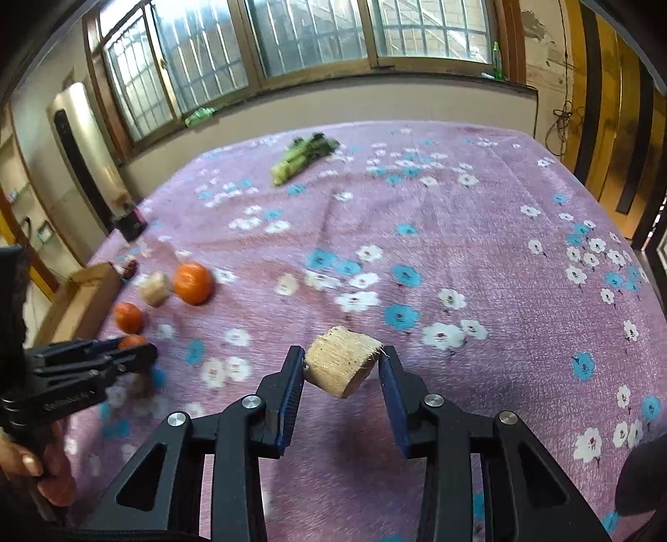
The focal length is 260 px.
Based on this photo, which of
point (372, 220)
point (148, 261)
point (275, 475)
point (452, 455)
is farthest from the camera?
point (148, 261)

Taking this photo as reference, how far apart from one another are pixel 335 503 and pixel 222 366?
4.66 inches

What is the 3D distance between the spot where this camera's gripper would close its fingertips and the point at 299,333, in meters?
0.05

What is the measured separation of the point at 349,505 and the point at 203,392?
122 mm

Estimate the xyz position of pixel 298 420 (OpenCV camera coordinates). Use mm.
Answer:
(-24, 77, 133)

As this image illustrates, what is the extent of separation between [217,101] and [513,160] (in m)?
1.60

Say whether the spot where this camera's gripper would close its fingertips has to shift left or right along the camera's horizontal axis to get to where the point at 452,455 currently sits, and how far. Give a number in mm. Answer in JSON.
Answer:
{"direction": "right", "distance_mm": 27}

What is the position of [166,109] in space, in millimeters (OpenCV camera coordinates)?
(-1281, -1307, 1204)

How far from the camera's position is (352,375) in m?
0.10

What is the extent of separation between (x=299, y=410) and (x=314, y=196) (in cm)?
24.0

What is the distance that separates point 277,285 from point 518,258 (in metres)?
0.21

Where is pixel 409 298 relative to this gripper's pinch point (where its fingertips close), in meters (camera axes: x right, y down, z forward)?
(0.047, -0.029, 0.047)

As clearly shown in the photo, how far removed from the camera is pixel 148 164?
1332 mm

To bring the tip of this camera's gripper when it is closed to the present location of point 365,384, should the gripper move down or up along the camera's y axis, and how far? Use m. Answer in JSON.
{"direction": "down", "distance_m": 0.020}

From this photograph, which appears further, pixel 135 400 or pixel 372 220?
pixel 372 220

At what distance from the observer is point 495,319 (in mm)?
151

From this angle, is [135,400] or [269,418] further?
[135,400]

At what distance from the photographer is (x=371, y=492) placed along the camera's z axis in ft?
0.33

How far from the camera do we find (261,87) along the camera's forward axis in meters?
1.03

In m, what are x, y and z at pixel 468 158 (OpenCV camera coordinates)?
(0.195, -0.195, 0.319)

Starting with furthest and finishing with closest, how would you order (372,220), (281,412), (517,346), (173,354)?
(372,220) → (173,354) → (517,346) → (281,412)

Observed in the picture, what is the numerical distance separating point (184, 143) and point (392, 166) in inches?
61.92

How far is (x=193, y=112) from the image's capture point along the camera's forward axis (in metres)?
1.17

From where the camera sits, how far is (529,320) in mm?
144

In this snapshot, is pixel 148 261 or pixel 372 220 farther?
pixel 148 261

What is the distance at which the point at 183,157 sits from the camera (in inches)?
50.74

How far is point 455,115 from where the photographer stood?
893mm
